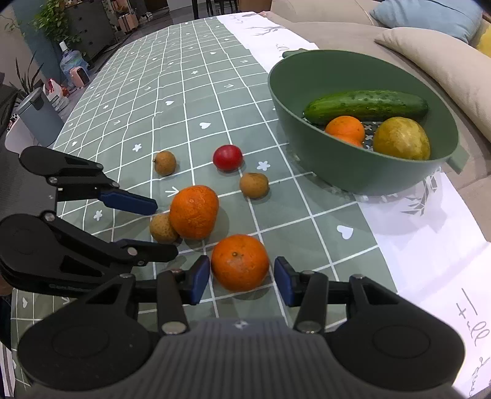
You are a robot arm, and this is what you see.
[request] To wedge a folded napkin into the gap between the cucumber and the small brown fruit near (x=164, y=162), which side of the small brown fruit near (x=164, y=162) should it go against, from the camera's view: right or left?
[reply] right
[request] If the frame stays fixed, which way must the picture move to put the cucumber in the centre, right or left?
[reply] left
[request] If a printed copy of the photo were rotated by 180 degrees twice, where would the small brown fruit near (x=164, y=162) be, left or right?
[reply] left
